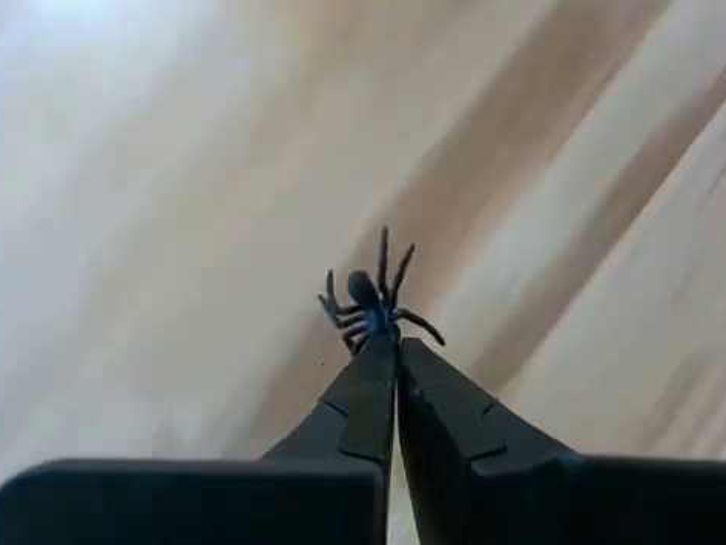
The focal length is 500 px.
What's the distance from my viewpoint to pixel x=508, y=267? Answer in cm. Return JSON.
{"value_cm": 21}
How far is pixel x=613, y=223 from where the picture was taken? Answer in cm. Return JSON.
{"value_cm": 21}
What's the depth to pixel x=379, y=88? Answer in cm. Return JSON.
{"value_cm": 22}
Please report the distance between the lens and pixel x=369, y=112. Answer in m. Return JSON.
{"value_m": 0.22}
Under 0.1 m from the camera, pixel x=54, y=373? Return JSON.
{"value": false}
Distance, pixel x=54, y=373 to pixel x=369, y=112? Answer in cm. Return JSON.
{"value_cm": 18}
